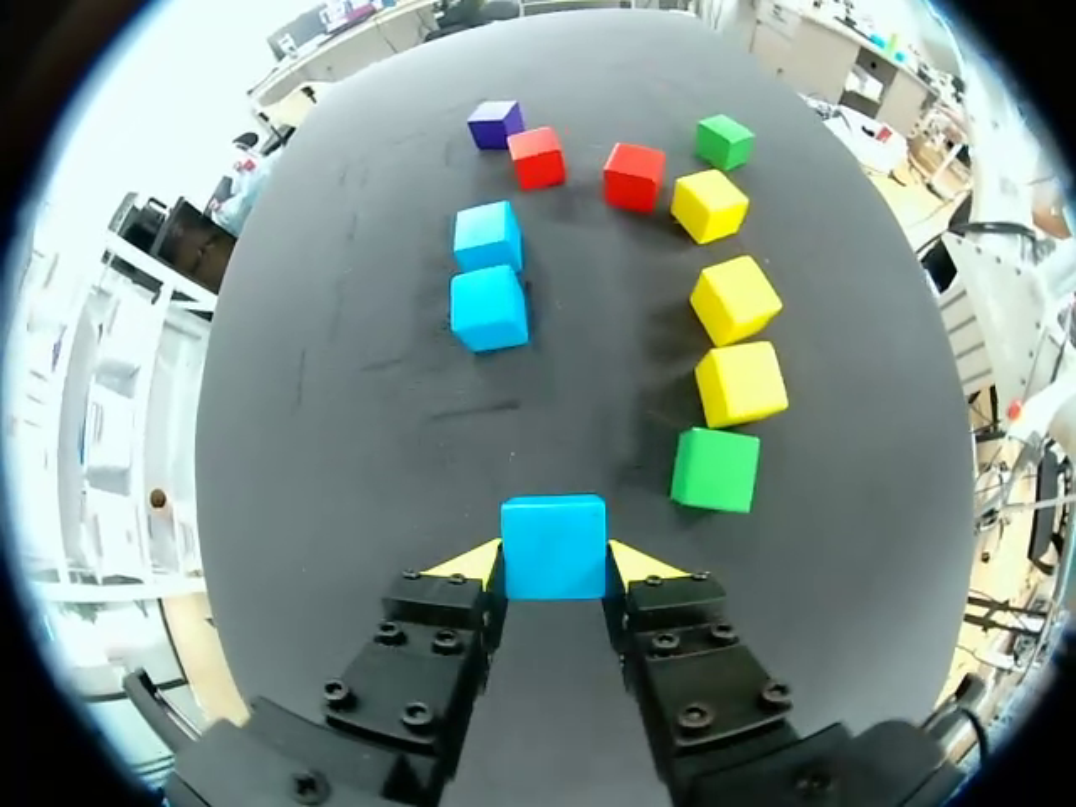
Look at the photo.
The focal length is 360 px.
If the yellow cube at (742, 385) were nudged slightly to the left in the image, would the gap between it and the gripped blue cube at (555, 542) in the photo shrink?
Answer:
Yes
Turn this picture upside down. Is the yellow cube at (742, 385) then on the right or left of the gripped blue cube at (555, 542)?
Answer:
Left
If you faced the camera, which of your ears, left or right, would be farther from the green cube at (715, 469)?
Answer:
Right
